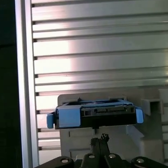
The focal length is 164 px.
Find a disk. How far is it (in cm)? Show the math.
Pixel: (97, 114)
Opposite edges: (48, 114), (142, 114)
Apparent size = 142 − 48 = 94 px
Actual size ≈ 11.3 cm
Depth = focal length × actual size ÷ apparent size = 164 × 11.3 ÷ 94 = 19.7 cm
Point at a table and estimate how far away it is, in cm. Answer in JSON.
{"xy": [122, 43], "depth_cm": 35.5}
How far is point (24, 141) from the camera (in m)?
0.355
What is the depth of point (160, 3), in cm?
35.4
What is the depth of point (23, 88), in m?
0.358
